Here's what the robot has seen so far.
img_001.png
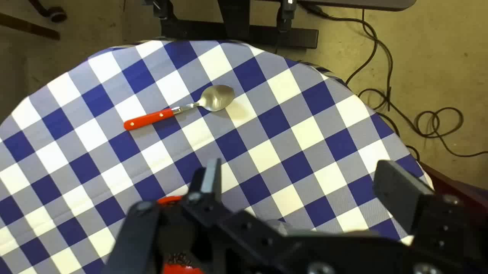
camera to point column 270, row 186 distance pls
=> Along the camera's viewing axis, point column 270, row 186 is 480 mm out.
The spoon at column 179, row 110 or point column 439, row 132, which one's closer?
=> Of point column 439, row 132 and the spoon at column 179, row 110, the camera is closer to the spoon at column 179, row 110.
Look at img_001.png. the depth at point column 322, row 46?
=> The z-distance from the camera to point column 322, row 46 is 1208 mm.
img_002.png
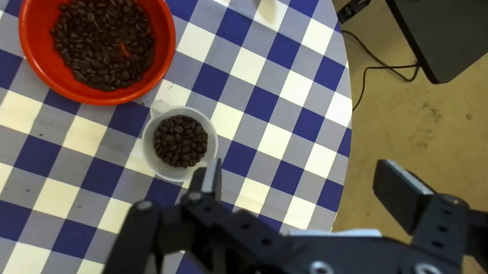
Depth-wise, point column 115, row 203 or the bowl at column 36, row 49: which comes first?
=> Of point column 115, row 203 and the bowl at column 36, row 49, nearest the camera position is the bowl at column 36, row 49.
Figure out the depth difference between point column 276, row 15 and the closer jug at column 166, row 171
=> Taking the jug at column 166, row 171 as the reference, point column 276, row 15 is farther away by 58 mm.
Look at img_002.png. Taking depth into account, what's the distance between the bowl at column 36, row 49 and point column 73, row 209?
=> As the crow flies, the bowl at column 36, row 49 to point column 73, row 209 is 202 mm.
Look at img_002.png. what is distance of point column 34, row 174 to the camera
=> Measured from the camera, point column 34, row 174 is 357 mm away.
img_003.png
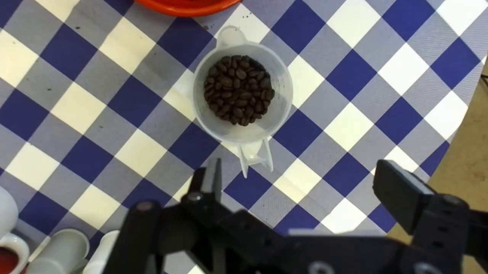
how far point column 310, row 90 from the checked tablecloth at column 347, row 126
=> The direct distance between point column 310, row 90 and the checked tablecloth at column 347, row 126 works out to 62 mm.
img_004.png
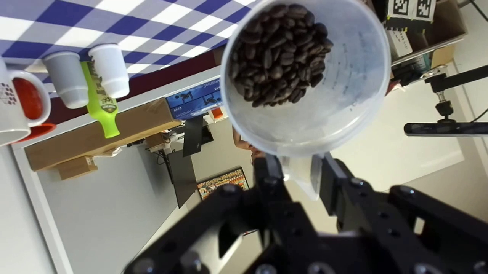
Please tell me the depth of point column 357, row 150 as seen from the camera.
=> The z-distance from the camera to point column 357, row 150 is 3186 mm.
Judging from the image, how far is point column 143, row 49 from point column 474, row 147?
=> As the crow flies, point column 143, row 49 to point column 474, row 147 is 4015 mm.
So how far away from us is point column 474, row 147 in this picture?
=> Point column 474, row 147 sits 3261 mm from the camera.
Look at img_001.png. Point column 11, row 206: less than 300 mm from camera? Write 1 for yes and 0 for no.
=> 0
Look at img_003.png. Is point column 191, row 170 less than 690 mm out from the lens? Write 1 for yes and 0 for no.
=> 1
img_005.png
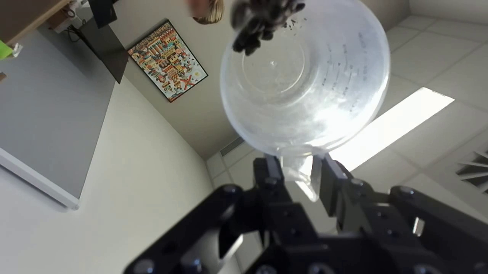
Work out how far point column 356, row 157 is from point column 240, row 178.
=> The Euclidean distance from point column 356, row 157 to point column 240, row 178 measures 1449 mm.
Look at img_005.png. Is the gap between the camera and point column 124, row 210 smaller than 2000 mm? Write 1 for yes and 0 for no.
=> 1
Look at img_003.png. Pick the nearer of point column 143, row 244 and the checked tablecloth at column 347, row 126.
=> Depth-wise, of point column 143, row 244 and the checked tablecloth at column 347, row 126, the nearer is point column 143, row 244.
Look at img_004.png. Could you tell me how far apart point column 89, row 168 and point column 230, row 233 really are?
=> Measured in 3D, the distance from point column 89, row 168 to point column 230, row 233 is 943 mm.
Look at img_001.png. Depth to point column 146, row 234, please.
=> Measured from the camera, point column 146, row 234 is 94 mm away.
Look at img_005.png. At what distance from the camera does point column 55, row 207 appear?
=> Point column 55, row 207 appears at a camera distance of 1122 mm.
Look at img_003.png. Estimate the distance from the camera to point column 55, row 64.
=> Point column 55, row 64 appears at a camera distance of 294 mm.
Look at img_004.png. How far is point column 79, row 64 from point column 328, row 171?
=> The distance from point column 79, row 64 to point column 328, row 171 is 370 mm.
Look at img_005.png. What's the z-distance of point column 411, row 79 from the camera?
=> The range from the camera to point column 411, row 79 is 3196 mm.
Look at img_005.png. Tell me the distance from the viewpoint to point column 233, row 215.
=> The distance between the lens and point column 233, row 215 is 112 mm.
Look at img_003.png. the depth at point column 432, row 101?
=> The camera sees point column 432, row 101 at a depth of 327 mm.
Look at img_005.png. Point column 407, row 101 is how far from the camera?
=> Point column 407, row 101 sits 2996 mm from the camera.
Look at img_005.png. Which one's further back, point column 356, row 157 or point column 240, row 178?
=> Between point column 356, row 157 and point column 240, row 178, the object deeper in the scene is point column 240, row 178.
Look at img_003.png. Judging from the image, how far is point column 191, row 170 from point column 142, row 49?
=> Between point column 191, row 170 and point column 142, row 49, the distance is 144 mm.
